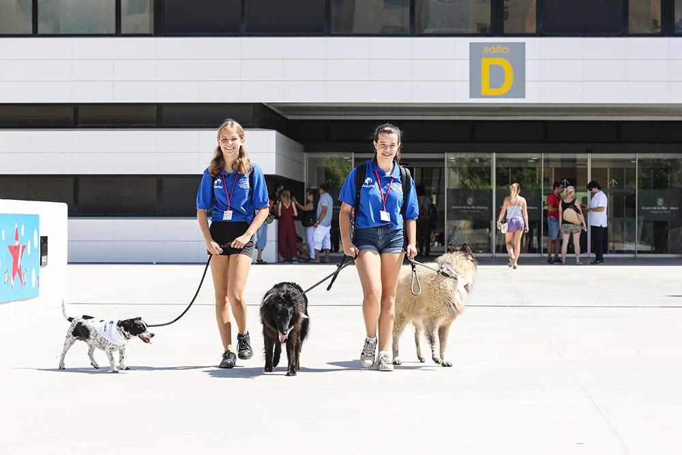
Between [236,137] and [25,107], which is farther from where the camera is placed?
[25,107]

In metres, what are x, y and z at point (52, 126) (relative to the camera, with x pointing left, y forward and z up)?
(7.15, 23.89, 2.50)

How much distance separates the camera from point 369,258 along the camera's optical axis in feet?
24.7

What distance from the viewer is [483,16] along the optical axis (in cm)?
2342

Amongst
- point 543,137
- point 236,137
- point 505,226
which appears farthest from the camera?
point 543,137

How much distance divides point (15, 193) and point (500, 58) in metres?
12.4

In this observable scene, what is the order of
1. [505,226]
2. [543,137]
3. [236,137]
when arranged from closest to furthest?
[236,137] < [505,226] < [543,137]

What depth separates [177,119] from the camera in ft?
77.4

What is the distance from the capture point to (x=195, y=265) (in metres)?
22.6

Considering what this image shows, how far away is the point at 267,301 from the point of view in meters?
7.18

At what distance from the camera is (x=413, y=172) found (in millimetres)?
26953

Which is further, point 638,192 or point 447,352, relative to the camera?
point 638,192

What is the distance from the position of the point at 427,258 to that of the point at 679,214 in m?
7.22

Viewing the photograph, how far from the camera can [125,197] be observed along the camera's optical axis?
2375 centimetres

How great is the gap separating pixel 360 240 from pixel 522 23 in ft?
56.2

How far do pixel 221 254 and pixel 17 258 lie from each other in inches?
159

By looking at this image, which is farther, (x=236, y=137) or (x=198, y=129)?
(x=198, y=129)

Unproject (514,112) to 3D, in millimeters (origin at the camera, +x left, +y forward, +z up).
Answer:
(-4612, 25656, 3045)

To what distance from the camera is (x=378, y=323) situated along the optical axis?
7.79 m

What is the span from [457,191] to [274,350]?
1970 cm

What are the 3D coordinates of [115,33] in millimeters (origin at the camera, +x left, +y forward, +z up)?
(5515, 23625, 4739)

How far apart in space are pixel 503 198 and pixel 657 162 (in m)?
4.37

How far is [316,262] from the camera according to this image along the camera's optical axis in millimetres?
23641
